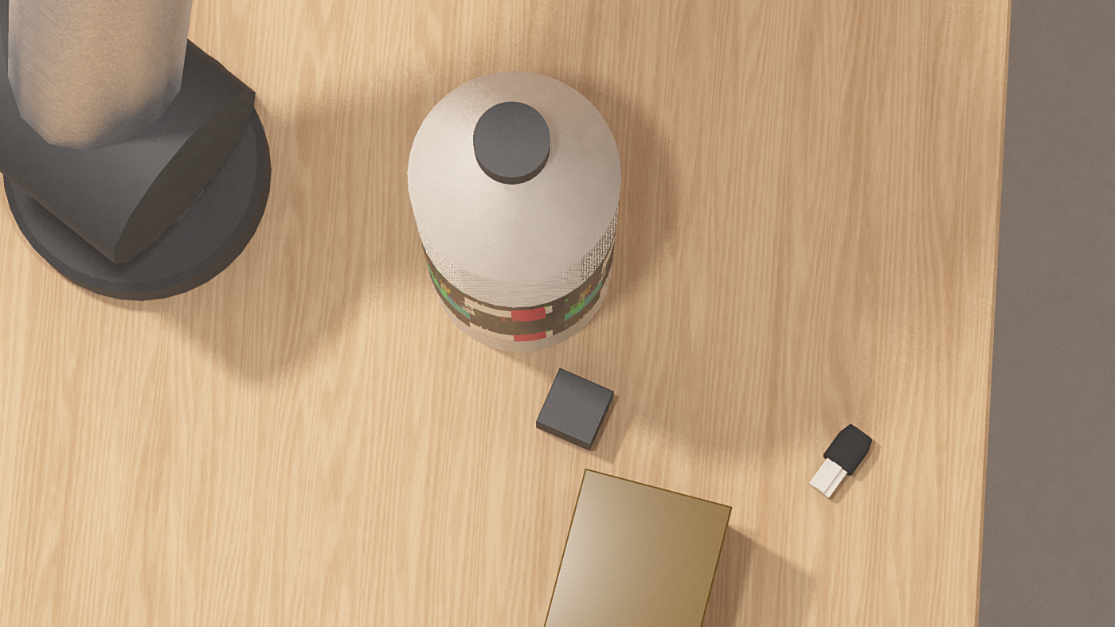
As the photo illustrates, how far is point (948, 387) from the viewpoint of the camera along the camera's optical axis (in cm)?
155.9

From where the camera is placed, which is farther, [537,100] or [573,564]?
[573,564]

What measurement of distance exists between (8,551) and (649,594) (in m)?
0.318

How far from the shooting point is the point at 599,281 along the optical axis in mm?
1463

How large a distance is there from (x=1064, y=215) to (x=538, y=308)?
0.912 meters

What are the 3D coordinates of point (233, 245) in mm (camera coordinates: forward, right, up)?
(1537, -153, 32)

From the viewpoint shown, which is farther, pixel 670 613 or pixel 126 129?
pixel 670 613

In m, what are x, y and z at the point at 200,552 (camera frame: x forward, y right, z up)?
(1.548, -0.170, -0.114)

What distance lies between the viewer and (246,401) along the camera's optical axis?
5.112ft

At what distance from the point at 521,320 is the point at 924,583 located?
0.248 meters

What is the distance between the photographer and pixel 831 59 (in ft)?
5.186

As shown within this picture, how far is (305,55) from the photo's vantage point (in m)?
1.581

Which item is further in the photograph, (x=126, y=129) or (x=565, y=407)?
(x=565, y=407)

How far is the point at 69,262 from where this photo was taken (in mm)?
1532

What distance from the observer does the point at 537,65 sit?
1.580 m

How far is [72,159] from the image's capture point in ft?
4.474

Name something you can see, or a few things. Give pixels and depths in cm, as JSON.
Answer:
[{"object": "plug", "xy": [841, 459], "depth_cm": 154.0}]

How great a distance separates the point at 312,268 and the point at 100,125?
24.6 cm
